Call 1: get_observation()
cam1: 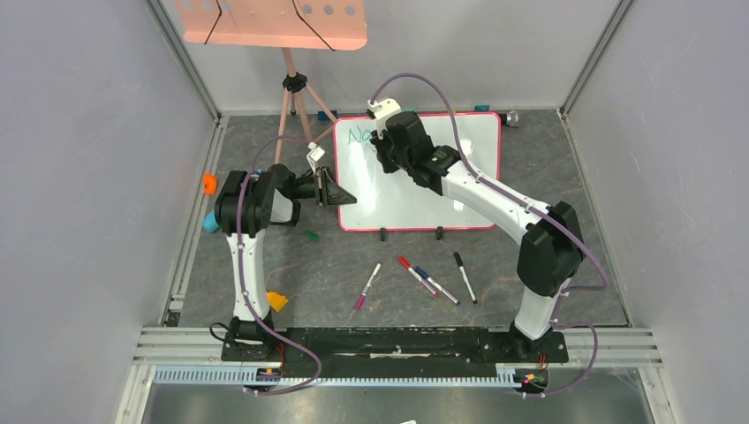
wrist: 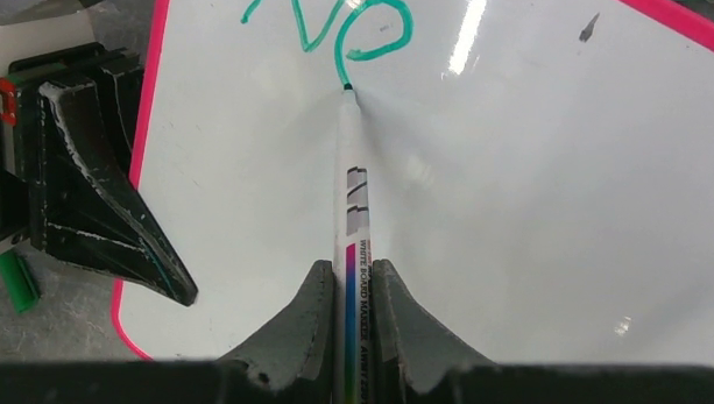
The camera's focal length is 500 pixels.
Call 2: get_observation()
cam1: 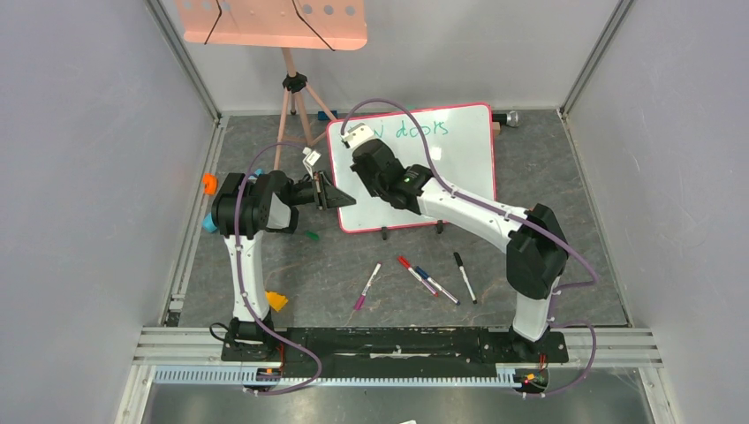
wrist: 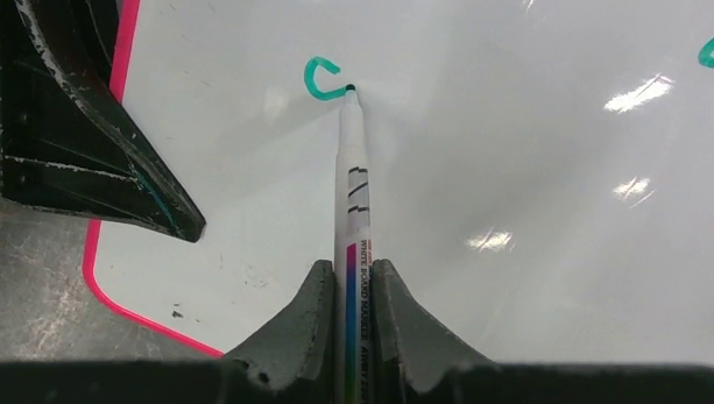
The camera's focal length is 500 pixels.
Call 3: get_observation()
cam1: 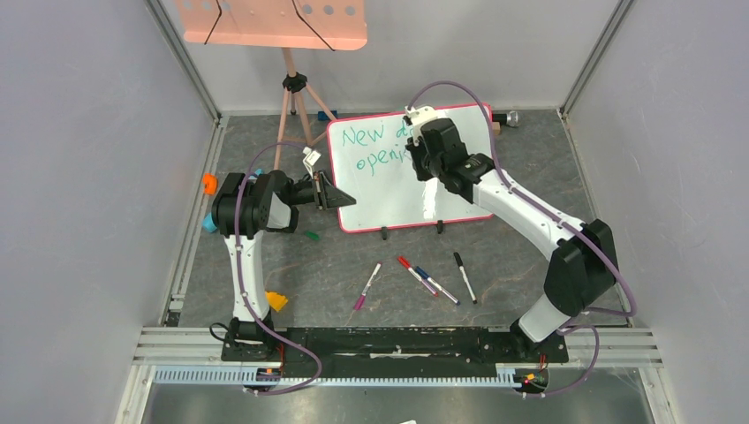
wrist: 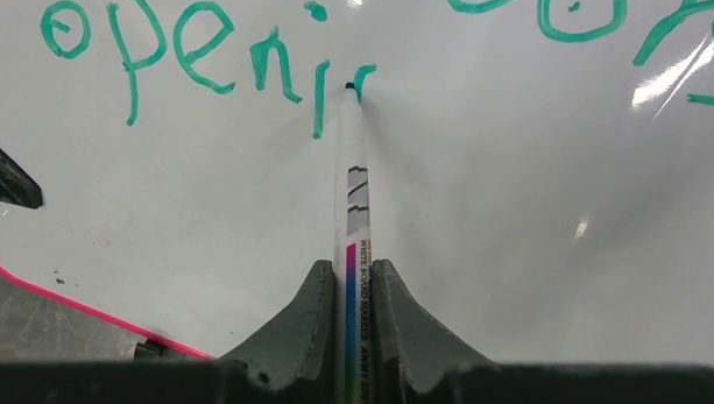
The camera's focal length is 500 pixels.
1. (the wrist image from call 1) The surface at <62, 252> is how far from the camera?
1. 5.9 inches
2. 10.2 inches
2.
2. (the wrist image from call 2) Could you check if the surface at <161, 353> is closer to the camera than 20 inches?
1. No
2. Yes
2.
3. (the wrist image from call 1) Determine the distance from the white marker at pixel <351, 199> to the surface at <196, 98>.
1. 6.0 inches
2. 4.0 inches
2.
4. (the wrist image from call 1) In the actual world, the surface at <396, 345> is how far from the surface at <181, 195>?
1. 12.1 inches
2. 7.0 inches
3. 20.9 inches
2.
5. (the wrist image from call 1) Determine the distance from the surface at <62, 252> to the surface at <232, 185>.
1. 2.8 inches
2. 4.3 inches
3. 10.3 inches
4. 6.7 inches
2.
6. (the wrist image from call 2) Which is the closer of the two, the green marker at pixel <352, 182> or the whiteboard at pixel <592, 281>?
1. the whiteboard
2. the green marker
2.
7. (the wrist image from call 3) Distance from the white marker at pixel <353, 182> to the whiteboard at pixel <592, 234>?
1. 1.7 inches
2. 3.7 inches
2.
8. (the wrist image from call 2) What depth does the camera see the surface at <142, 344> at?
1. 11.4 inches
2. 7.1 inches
1.
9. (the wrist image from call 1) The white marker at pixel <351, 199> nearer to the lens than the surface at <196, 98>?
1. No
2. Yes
2.
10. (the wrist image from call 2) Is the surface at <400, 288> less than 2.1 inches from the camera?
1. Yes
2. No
2.
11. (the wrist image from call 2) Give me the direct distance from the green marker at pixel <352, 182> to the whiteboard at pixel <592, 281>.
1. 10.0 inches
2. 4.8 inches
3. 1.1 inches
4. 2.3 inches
2.
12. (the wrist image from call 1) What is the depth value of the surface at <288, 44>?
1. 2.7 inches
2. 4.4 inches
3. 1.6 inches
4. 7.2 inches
4.
